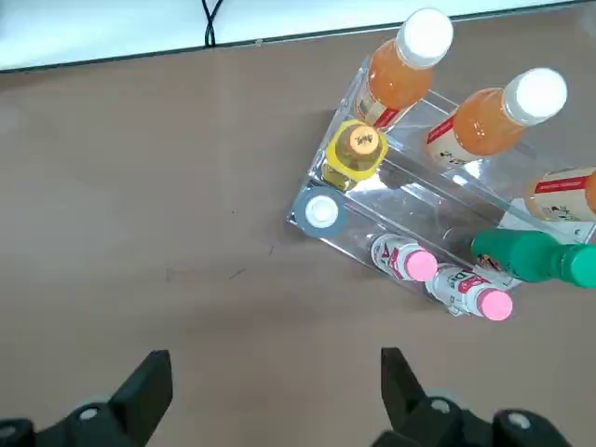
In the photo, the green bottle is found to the right of the gripper.
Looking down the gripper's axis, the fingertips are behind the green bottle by 27 cm.
